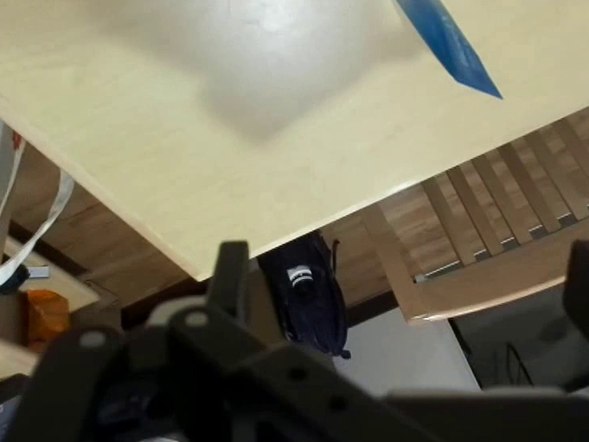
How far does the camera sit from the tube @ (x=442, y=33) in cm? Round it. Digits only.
43
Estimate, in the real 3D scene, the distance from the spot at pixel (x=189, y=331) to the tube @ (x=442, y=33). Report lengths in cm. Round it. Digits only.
38
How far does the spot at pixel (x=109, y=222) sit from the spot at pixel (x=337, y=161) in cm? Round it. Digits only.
135
